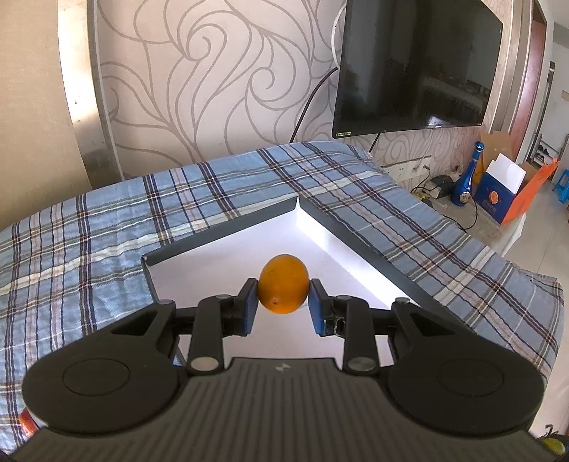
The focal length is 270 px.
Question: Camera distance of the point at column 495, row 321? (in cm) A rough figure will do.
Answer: Its depth is about 19 cm.

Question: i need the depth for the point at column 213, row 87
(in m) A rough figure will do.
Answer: About 0.45 m from the camera.

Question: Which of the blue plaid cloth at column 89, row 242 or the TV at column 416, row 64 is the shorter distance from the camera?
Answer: The blue plaid cloth is closer.

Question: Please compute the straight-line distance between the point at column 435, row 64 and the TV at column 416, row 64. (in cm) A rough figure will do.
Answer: Roughly 10 cm.

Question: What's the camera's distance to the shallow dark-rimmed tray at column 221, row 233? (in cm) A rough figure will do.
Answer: The camera is 25 cm from the shallow dark-rimmed tray at column 221, row 233.

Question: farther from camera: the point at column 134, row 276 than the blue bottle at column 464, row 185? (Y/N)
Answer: N

